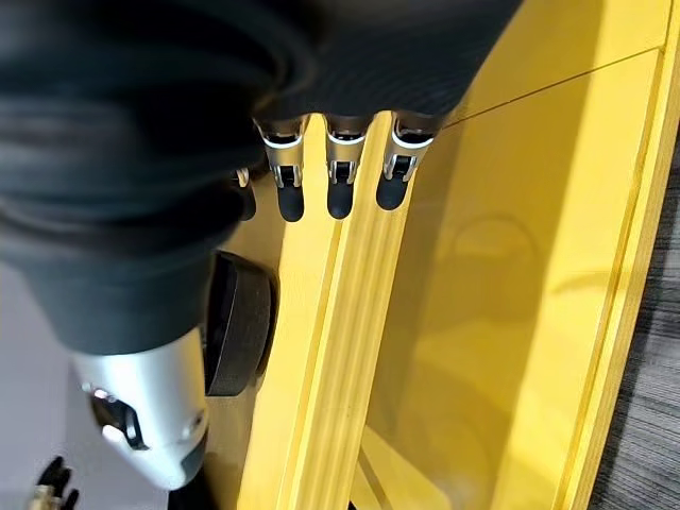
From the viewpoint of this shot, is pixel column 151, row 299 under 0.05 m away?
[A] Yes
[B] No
B
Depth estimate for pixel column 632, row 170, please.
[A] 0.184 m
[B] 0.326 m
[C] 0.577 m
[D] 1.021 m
B
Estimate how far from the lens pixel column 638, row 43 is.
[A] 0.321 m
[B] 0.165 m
A
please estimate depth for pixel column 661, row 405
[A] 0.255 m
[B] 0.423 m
B
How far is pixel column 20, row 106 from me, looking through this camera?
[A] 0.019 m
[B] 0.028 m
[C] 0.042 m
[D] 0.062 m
C
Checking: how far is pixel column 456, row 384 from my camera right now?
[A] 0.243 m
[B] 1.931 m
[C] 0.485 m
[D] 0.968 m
C
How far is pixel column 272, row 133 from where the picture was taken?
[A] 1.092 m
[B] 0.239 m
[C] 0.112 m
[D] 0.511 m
C
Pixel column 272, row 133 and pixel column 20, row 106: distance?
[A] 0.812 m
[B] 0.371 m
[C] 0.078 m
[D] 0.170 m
C
